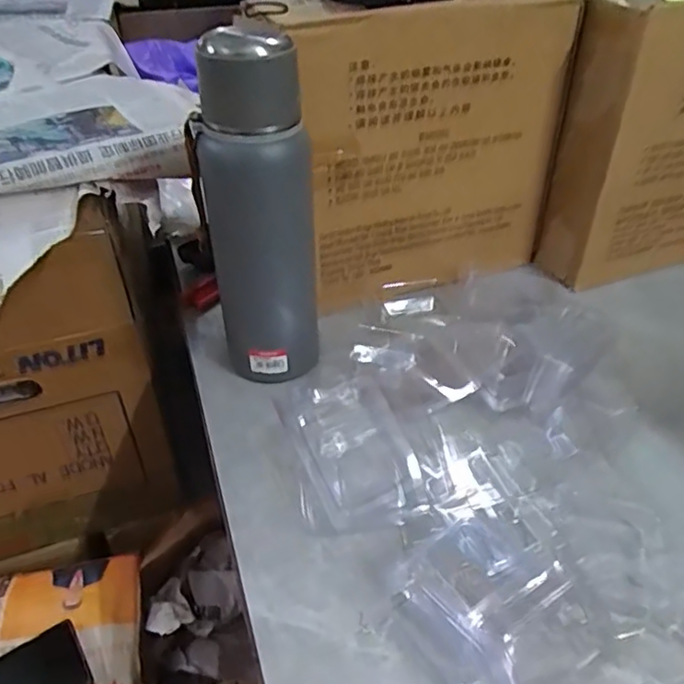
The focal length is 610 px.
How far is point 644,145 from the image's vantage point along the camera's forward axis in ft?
1.890

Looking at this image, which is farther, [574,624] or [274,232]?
[274,232]

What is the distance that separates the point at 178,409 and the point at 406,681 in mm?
451

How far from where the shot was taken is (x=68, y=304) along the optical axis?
61.2 centimetres

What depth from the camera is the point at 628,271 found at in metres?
0.675

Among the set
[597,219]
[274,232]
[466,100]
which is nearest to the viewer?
[274,232]

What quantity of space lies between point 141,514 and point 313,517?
456 millimetres

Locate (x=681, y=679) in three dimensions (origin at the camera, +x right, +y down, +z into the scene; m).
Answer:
(0.196, 0.195, 0.349)

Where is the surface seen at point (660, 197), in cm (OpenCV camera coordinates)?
(32.9, -14.9, 62.9)

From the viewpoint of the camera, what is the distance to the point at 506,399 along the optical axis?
1.638ft

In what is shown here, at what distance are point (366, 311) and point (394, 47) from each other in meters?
0.256

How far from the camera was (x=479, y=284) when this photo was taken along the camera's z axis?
65.1 cm

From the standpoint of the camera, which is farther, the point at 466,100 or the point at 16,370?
the point at 16,370

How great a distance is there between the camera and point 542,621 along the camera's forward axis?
373 mm

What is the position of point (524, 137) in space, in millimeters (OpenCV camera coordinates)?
(179, -201, 601)

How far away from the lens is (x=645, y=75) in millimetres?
526

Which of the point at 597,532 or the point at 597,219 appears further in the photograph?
the point at 597,219

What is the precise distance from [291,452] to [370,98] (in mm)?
301

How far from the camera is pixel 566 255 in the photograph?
2.144 feet

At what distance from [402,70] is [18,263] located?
34.3 cm

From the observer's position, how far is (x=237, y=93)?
0.402 m

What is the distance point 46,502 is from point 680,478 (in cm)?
69.2

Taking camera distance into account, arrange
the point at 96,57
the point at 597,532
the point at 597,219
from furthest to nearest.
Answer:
the point at 96,57 > the point at 597,219 > the point at 597,532
